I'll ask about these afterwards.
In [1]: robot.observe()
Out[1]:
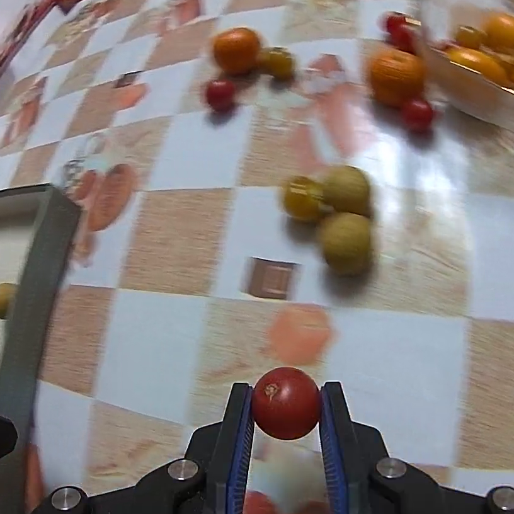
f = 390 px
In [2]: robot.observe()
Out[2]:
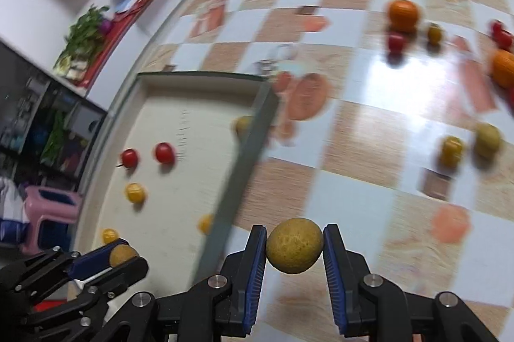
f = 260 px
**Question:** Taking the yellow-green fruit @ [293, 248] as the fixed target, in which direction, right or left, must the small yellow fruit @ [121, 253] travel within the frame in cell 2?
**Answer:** Right

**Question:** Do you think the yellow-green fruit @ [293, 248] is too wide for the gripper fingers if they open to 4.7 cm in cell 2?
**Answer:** No

